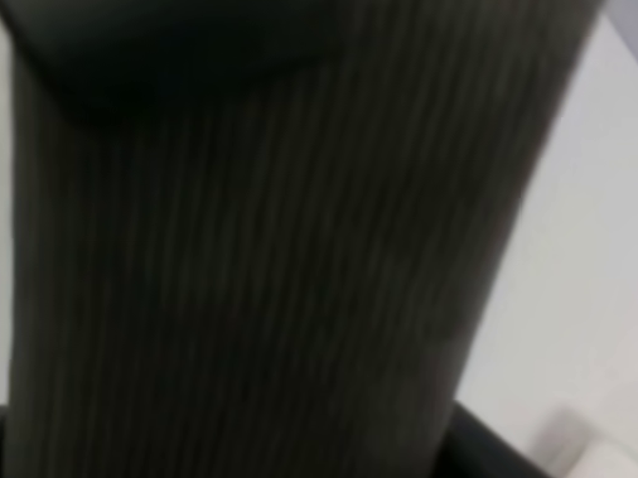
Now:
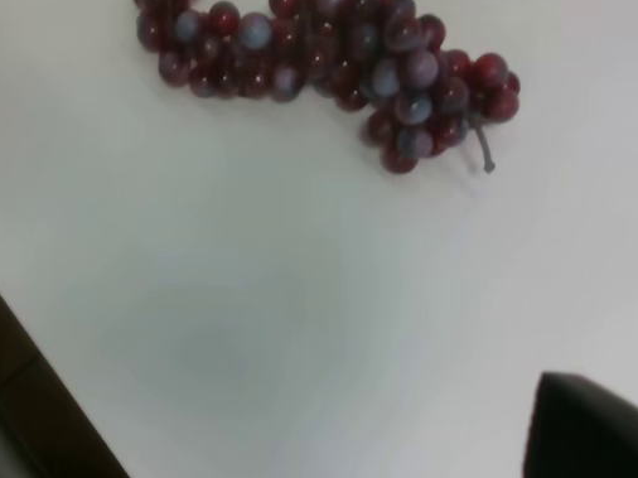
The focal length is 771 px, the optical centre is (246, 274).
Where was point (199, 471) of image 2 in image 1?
out of view
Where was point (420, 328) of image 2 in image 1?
out of view
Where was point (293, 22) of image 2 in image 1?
out of view
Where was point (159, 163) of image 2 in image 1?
out of view
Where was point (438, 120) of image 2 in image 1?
out of view
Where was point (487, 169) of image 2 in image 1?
out of view
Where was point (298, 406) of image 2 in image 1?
out of view
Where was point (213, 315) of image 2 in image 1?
out of view
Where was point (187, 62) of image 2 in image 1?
out of view
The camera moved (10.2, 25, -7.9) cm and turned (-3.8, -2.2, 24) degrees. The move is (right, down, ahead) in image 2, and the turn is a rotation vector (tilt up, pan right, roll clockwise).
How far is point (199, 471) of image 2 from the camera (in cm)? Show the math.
In image 1: out of view, so can't triangulate
Depth ≈ 34.3 cm
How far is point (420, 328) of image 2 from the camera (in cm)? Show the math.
In image 1: out of view, so can't triangulate
Depth ≈ 36.2 cm
